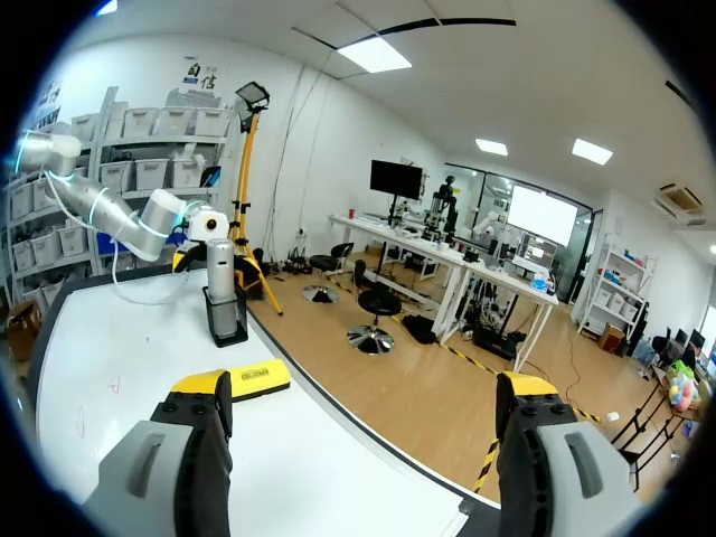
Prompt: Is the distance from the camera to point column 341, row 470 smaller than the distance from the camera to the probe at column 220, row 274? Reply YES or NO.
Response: YES

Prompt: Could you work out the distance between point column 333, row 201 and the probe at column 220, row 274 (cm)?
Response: Roughly 304.6cm.

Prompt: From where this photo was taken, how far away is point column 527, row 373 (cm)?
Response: Estimated at 164.6cm.

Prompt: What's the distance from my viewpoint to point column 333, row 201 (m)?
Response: Somewhere near 3.218m.

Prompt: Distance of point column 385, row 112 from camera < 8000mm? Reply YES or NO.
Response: YES

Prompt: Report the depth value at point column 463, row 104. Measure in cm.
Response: 248.8cm from the camera.

